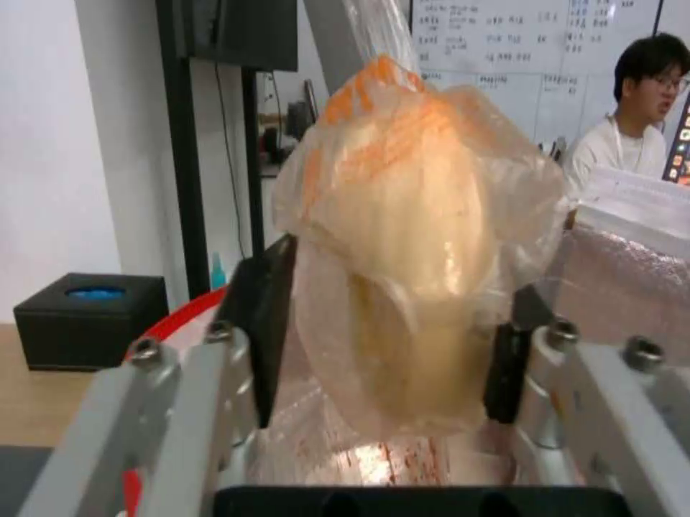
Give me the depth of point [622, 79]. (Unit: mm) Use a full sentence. Looking through the camera, point [622, 79] is about 1612 mm away.
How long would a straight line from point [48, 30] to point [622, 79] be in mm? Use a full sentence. Between point [48, 30] and point [622, 79], the distance is 2096 mm.
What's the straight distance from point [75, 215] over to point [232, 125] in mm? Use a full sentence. In the real scene, point [75, 215] and point [232, 125] are separated by 644 mm, point to point.
